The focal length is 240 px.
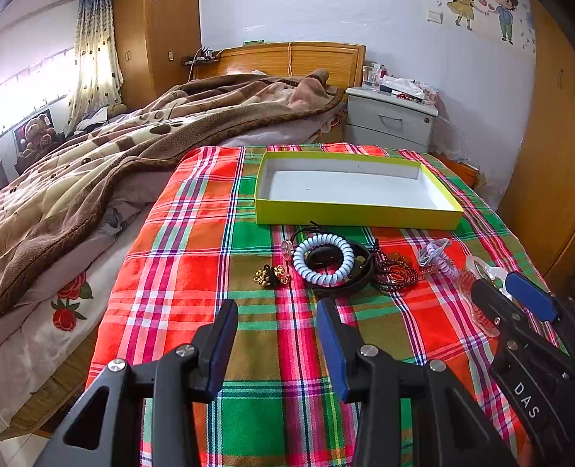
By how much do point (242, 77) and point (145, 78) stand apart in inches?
38.35

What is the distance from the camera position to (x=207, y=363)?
69 mm

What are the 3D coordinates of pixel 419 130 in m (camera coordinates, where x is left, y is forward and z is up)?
(-0.547, 0.807, 0.429)

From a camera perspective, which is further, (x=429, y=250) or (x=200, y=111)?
(x=200, y=111)

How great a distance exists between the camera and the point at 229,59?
56.68 inches

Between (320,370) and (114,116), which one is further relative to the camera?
(114,116)

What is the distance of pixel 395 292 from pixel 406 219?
10.2 cm

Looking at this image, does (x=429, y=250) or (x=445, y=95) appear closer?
(x=429, y=250)

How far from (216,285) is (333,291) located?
10.5 centimetres

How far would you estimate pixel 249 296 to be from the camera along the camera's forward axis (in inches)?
7.90

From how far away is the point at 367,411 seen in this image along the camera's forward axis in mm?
49

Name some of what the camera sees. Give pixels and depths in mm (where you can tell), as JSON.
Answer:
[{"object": "grey nightstand", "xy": [391, 121], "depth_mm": 849}, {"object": "brown blanket", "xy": [86, 179], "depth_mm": 465}, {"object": "plaid cloth", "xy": [210, 264], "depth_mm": 224}, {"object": "black strap", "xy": [356, 283], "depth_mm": 191}, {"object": "white spiral hair tie", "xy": [324, 282]}, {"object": "lilac spiral tie", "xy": [439, 261]}]

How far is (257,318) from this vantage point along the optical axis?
185mm

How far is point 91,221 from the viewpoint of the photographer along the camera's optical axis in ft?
1.126

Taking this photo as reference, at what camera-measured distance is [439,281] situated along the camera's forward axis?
21.5 centimetres

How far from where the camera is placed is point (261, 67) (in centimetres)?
135.9

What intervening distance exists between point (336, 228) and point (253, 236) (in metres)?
0.096

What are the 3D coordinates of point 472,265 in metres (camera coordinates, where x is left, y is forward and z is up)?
(-0.193, 0.190, -0.031)
